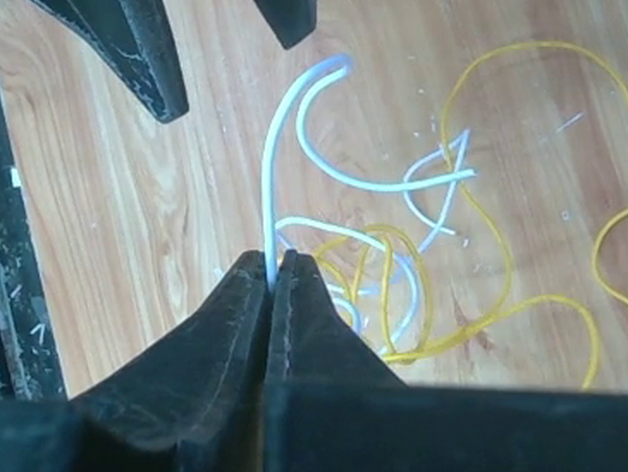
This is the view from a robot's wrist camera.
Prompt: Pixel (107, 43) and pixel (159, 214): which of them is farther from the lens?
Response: Pixel (159, 214).

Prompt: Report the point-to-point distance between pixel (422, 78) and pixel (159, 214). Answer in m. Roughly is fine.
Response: Approximately 0.14m.

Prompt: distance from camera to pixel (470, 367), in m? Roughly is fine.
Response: Approximately 0.31m.

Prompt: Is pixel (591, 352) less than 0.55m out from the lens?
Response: Yes.

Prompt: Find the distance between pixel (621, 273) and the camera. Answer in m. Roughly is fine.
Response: Approximately 0.29m.

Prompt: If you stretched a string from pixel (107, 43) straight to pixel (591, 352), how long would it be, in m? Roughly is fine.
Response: Approximately 0.22m.

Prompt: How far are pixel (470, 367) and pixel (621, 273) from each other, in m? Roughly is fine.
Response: Approximately 0.07m.

